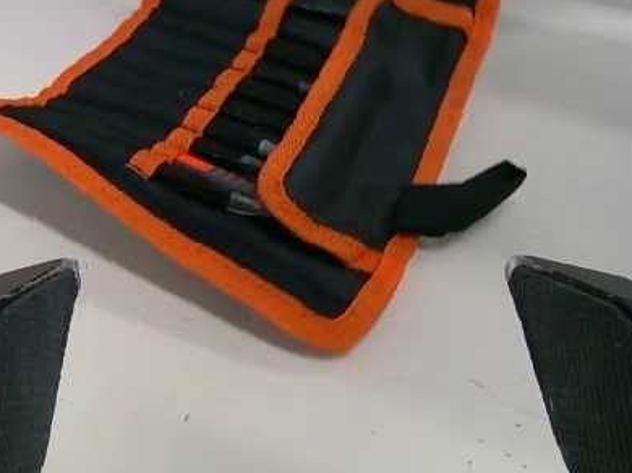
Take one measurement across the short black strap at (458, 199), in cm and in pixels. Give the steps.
Actual size ~ 1.7 cm
Endpoints: (454, 183), (466, 228)
Size in the image = sqrt((466 - 454)**2 + (228 - 183)**2) = 47 px
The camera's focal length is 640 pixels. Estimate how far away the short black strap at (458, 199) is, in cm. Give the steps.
Depth = focal length * actual size / size in the image = 640 * 1.7 / 47 = 23.1 cm
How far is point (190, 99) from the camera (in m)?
0.263
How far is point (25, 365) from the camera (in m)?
0.080
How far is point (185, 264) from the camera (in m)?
0.201
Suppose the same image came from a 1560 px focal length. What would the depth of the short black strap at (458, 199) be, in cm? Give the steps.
Depth = focal length * actual size / size in the image = 1560 * 1.7 / 47 = 56.4 cm
